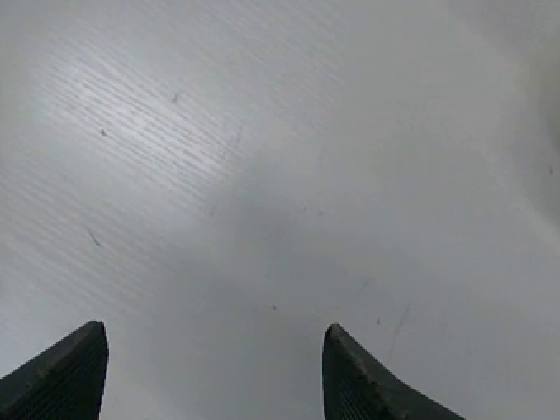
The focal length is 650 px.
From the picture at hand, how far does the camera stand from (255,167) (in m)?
0.358

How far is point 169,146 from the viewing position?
35.4cm

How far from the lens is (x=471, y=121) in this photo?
0.365m

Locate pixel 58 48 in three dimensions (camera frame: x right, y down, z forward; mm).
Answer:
(-119, -87, 349)

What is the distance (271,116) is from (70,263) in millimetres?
137

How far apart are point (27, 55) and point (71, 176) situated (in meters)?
0.069

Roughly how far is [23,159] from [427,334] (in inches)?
9.59

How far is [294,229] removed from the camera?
36.0 centimetres

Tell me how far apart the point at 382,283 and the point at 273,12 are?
158mm

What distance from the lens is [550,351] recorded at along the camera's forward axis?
0.370m

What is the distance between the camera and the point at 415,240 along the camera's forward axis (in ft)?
1.196

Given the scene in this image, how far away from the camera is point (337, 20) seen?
359 millimetres

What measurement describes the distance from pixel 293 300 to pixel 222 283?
0.041 meters

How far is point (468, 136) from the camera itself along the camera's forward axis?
1.197 feet

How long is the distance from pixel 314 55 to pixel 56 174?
154 mm

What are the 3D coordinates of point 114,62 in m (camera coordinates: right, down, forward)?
(-0.089, -0.079, 0.351)

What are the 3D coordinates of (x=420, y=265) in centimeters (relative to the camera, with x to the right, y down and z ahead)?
(7.8, 3.1, 36.5)

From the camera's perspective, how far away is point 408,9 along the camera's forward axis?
1.185 feet
